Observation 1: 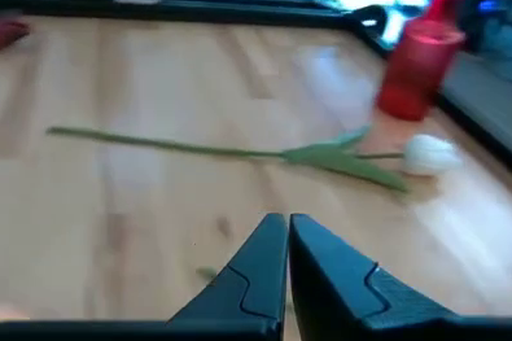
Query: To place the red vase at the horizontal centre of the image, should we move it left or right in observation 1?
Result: left
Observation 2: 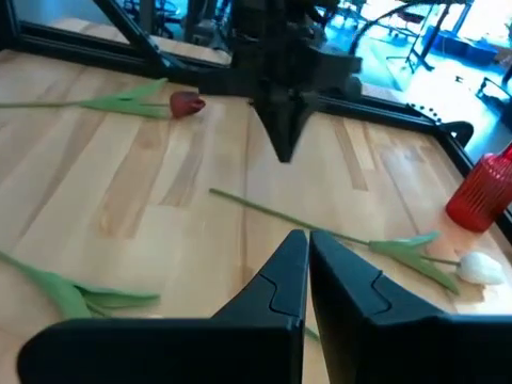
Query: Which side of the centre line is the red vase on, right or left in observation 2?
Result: right
